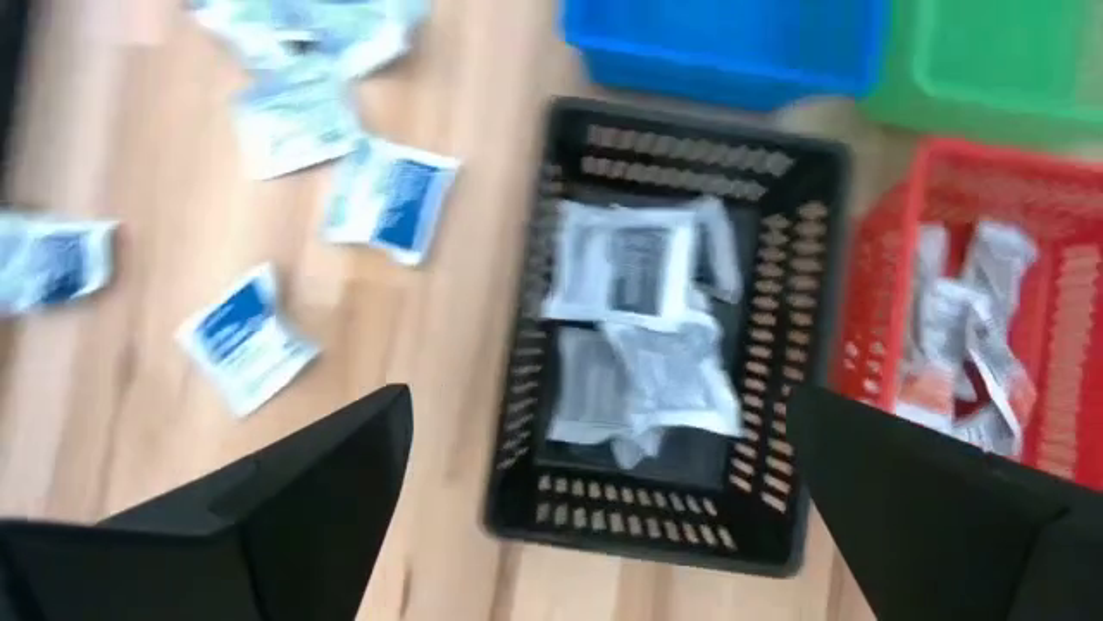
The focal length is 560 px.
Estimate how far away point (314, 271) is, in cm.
24.5
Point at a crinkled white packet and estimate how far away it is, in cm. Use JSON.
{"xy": [626, 257], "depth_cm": 22.6}
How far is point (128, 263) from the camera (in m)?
0.24
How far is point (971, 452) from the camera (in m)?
0.07
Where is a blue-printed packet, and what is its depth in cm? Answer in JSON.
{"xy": [235, 337], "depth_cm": 24.0}
